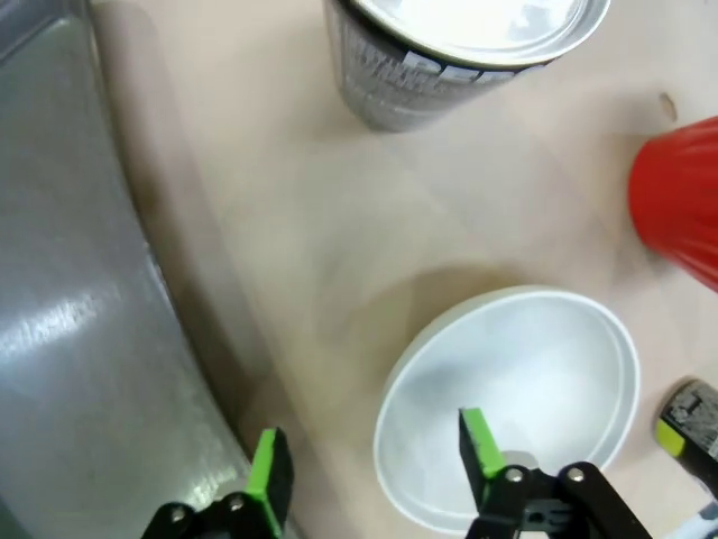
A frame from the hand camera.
1. Tell me how far into the scene the point at (515, 428) sits, measured from the camera. Use inches.
approx. 6.5 in
2. Check whether the distance from the camera to the point at (98, 172) is below 2.4 in.
no
3. How much larger is the depth of the point at (329, 355) than that of the point at (168, 208)? Use inches.
approx. 1.0 in
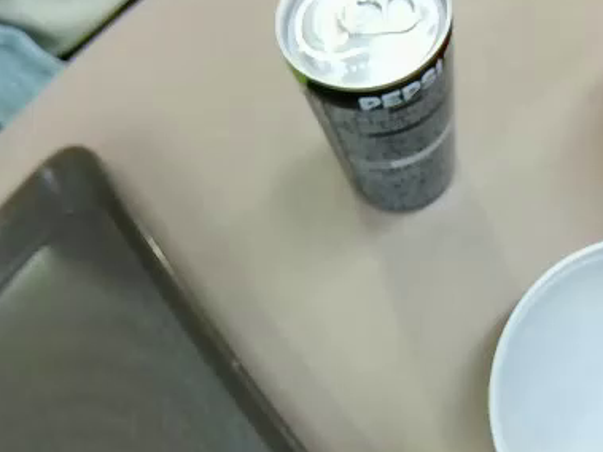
4. Tell me how far into the scene the point at (172, 210) sits, measured from the camera. Use inches.
approx. 10.6 in
5. Check whether the distance from the camera to the point at (328, 61) is below 3 in.
no
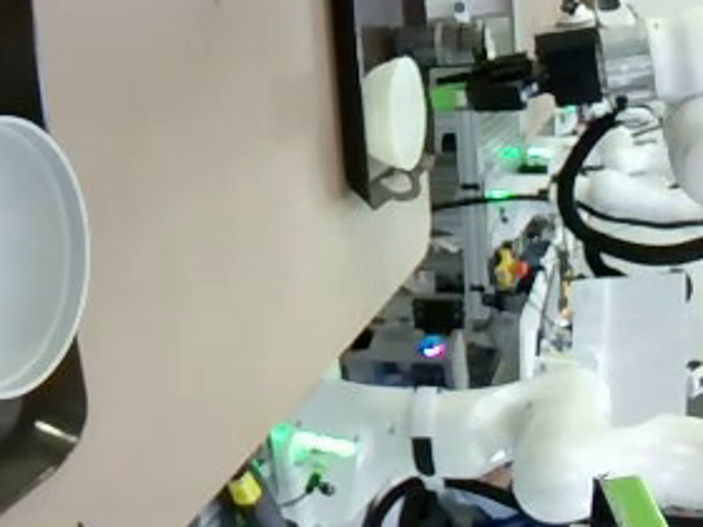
6. Tell me how far into the scene the point at (1, 23) sits, measured from the camera. Use inches.
approx. 15.3 in
7. Check whether the distance from the camera to the point at (305, 96) is below 20 in.
no
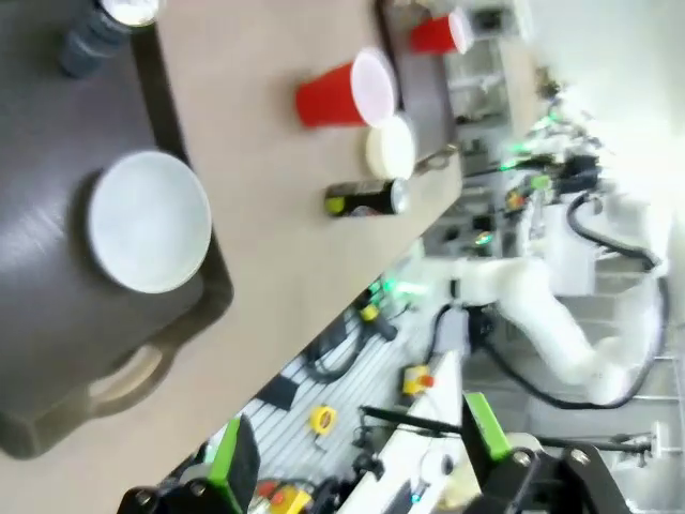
8. Tell me how far into the scene the point at (238, 182) sits, measured from the camera. Use inches.
approx. 16.3 in
9. Check whether the distance from the camera to the point at (73, 241) is below 20 in.
yes
